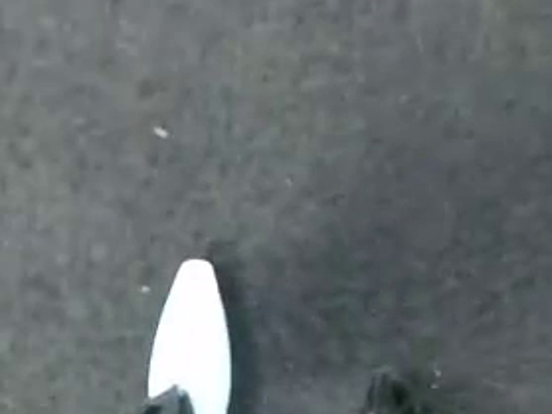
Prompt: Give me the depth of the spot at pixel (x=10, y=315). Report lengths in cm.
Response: Around 12.5 cm.

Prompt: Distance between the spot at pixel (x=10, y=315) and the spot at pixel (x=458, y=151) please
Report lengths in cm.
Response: About 6.5 cm.

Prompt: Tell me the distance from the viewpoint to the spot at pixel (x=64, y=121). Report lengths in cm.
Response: 11.3 cm.

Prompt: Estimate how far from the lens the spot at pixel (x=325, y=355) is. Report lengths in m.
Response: That's 0.126 m.

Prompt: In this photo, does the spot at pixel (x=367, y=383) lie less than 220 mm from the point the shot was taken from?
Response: Yes.

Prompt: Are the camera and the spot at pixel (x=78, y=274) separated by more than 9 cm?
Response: Yes.

